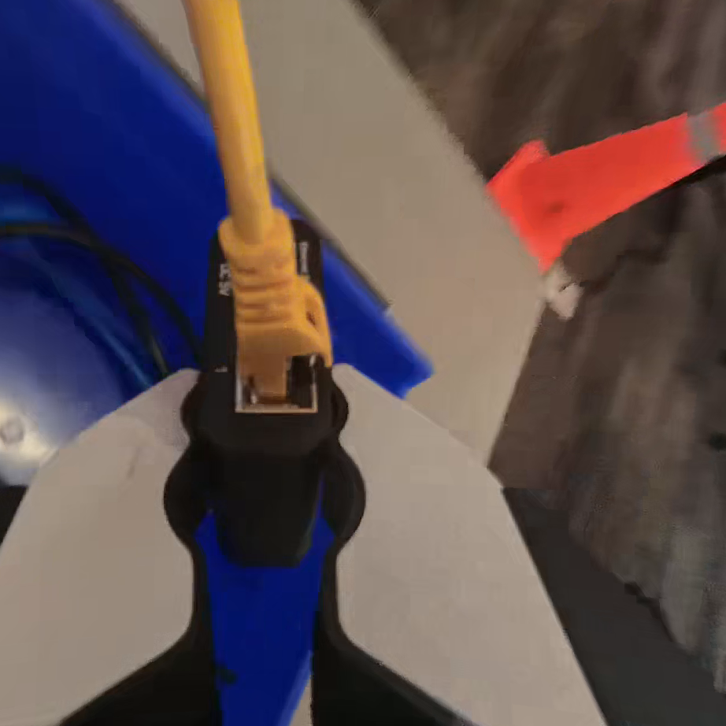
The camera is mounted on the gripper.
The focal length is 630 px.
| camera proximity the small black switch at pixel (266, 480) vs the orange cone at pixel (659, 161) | the small black switch |
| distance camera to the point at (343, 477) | 10 centimeters |
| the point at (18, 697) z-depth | 6 centimeters |
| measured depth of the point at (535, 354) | 181 centimeters |
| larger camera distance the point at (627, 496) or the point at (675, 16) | the point at (675, 16) |
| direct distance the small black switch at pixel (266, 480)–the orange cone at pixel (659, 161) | 171 centimeters |
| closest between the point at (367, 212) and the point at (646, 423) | the point at (367, 212) |
